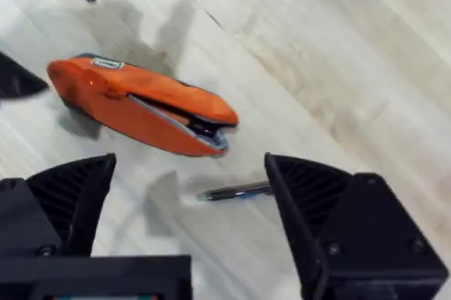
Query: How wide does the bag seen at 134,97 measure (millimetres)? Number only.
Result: 82
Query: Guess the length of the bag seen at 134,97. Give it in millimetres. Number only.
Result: 220
